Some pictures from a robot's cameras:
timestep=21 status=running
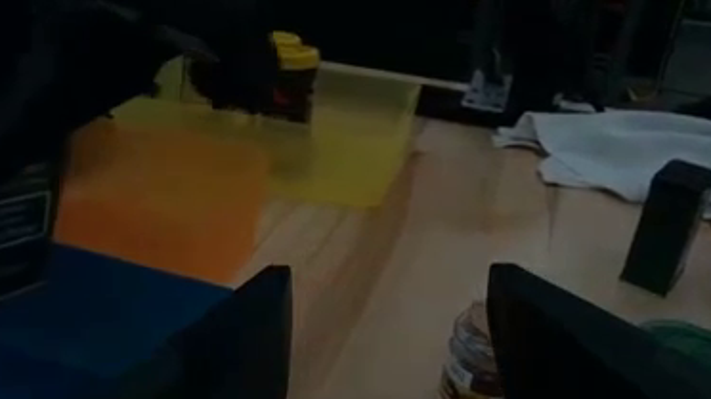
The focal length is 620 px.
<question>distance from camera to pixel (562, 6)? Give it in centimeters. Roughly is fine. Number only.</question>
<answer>66</answer>
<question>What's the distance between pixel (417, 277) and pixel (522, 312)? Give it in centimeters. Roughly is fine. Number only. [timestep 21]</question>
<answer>35</answer>
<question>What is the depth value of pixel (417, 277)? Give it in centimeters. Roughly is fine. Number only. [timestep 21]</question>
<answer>44</answer>
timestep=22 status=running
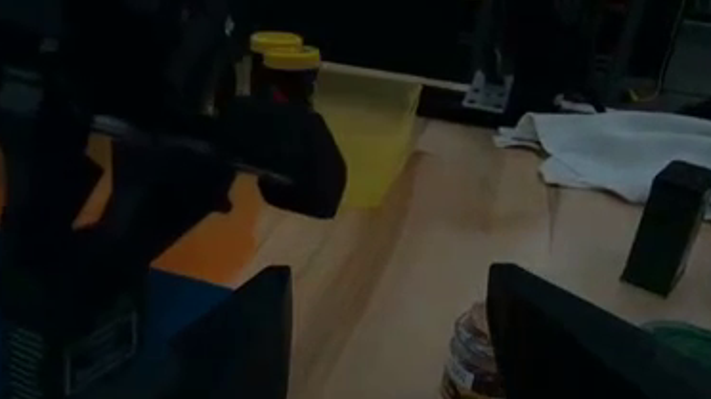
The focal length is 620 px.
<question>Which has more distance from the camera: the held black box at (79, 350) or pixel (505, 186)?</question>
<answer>pixel (505, 186)</answer>
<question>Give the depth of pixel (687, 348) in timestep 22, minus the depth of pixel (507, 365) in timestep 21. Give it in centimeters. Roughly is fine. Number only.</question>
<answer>11</answer>
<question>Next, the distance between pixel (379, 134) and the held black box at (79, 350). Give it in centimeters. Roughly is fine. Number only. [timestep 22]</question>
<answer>47</answer>
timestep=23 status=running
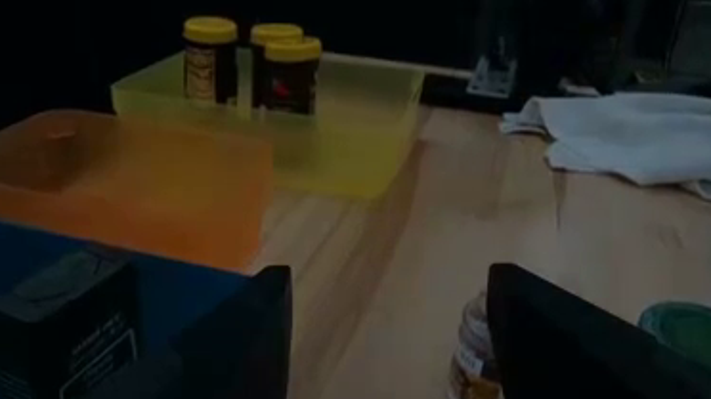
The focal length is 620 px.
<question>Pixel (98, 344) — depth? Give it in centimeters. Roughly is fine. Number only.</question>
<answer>26</answer>
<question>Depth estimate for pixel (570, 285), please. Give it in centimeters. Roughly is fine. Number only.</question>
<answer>43</answer>
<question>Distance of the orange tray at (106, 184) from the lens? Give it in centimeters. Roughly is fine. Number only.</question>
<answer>49</answer>
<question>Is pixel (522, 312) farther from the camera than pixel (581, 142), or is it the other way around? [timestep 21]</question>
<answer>pixel (581, 142)</answer>
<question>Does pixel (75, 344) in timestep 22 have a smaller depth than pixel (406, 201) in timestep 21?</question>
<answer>yes</answer>
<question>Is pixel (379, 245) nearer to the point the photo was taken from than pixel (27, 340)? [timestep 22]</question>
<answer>no</answer>
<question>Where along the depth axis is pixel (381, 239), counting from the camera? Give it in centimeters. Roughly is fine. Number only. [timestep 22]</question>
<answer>49</answer>
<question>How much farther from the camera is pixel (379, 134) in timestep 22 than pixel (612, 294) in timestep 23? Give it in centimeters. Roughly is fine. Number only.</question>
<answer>26</answer>
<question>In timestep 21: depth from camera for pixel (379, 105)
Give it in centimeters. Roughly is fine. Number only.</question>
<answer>68</answer>
